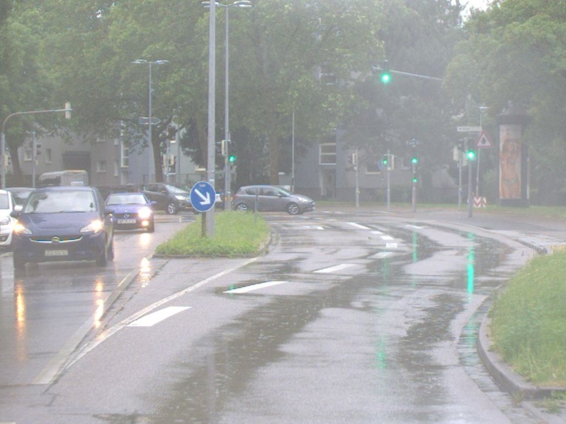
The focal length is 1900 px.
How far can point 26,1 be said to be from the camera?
194 feet

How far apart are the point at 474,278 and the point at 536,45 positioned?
11.2 m

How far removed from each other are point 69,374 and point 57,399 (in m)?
1.68

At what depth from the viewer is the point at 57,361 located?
53.0 ft

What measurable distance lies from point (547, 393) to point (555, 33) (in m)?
57.3

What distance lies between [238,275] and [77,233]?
16.9 feet

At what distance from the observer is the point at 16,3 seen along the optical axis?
60125mm

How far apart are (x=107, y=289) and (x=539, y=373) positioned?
20.9m

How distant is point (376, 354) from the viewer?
668 inches

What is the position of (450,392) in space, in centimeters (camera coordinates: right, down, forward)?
(122, 131, 1385)

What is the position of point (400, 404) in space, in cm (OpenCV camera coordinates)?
(81, 132, 1308)

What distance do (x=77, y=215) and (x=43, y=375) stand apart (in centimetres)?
1981

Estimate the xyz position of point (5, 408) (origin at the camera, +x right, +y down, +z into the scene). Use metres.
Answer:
(-1.86, 1.30, 12.65)

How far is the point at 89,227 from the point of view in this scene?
34.2 m

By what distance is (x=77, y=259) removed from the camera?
34.1 m

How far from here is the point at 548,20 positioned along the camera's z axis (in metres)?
71.2

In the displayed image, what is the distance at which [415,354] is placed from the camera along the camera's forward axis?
16.9 m

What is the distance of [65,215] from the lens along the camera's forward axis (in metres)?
34.6
